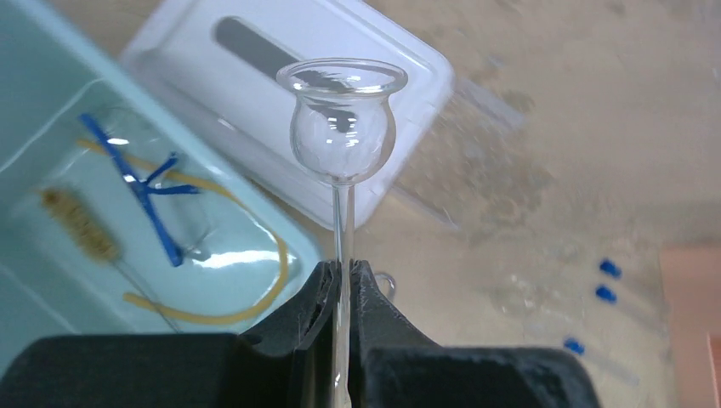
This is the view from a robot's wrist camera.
[request] Looking at this photo, what's the depth of pixel (684, 270)? Tell me briefly.
[reply] Estimated at 362 millimeters.
[request] camera to pixel (117, 223) distance pls
Tell me briefly.
[reply] The camera is 351 millimeters from pixel (117, 223).
[request] More than 100 millimeters between the camera and pixel (309, 349)?
[reply] Nope.
[request] Estimate the extra distance from the camera to pixel (111, 291) compared with pixel (241, 184). Tell me briefly.
[reply] Roughly 123 millimeters.
[request] Give the depth of pixel (635, 193) relative to the camera. Tell me briefly.
[reply] Somewhere near 391 millimeters.
[request] How much distance separates the camera from pixel (388, 65)? Tell me briefly.
[reply] 368 millimeters, roughly.
[request] how far apart pixel (635, 193) and pixel (388, 65)
Tell me briefly.
[reply] Estimated: 298 millimeters.
